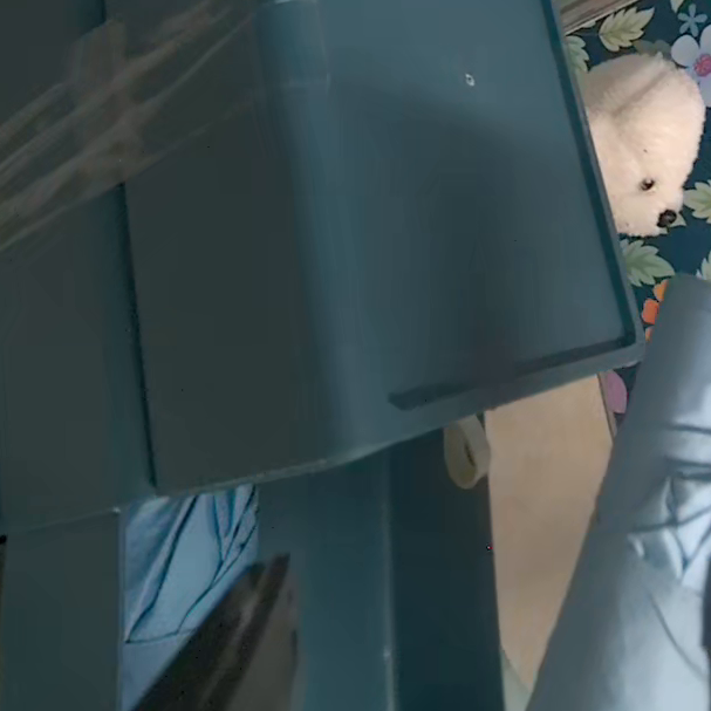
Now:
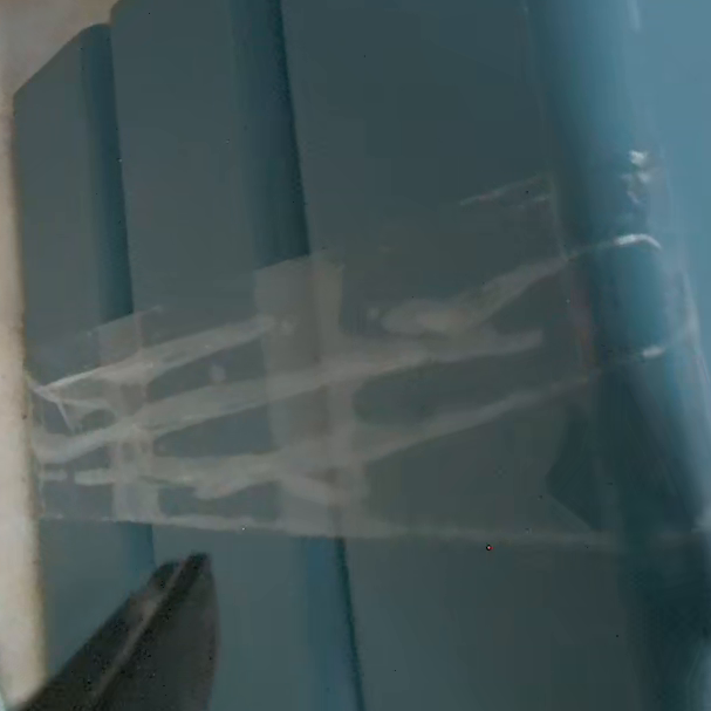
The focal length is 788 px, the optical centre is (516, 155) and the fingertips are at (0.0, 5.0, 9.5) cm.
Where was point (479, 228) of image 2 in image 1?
out of view
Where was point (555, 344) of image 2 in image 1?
[236, 8]
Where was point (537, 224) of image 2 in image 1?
out of view
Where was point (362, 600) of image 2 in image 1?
[134, 224]
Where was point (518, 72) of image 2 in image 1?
out of view
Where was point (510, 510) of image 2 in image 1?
[215, 108]
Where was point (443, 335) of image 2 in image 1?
[183, 30]
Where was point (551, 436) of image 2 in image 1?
[234, 58]
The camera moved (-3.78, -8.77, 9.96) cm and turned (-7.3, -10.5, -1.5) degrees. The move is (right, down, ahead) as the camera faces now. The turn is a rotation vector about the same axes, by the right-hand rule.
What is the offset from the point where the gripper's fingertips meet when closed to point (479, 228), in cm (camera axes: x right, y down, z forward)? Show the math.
In image 1: out of view, so can't triangulate
Depth by eye ≈ 12.1 cm
Right of the camera = (x − centre x) × depth ÷ focal length = (479 − 516) × 12.1 ÷ 788 = -0.6 cm
Down from the camera = (y − centre y) × depth ÷ focal length = (228 − 155) × 12.1 ÷ 788 = 1.1 cm
From the fingertips = (right, down, depth) − fingertips = (-0.6, 1.1, 12.1) − (0.0, 5.0, 9.5) = (-0.6, -3.9, 2.6) cm
If I closed now, would that point be between the fingertips? no
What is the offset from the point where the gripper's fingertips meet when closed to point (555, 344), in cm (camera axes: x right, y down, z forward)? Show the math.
In image 1: (236, 8)
Lens distortion: small
Corrected for the turn = (236, 8) rotated by (7.3, 10.5, 1.5) degrees = (389, -95)
Disparity in y = -95 − 344 = -439 px
Pixels from centre = -95 − 155 = -250 px
Depth = (focal length × move down − pixels from centre × move ahead) ÷ disparity = (788 × (-8.77) − (-250) × 9.96) ÷ (-439) = (-6910.76 − (-2490)) ÷ (-439) = -4420.76 ÷ (-439) = 10.1 cm
Right of the camera = (x − centre x) × depth ÷ focal length = (555 − 516) × 10.1 ÷ 788 = 0.5 cm
Down from the camera = (y − centre y) × depth ÷ focal length = (344 − 155) × 10.1 ÷ 788 = 2.4 cm
From the fingertips = (right, down, depth) − fingertips = (0.5, 2.4, 10.1) − (0.0, 5.0, 9.5) = (0.5, -2.6, 0.6) cm
If I closed now, would that point be between the fingertips? no
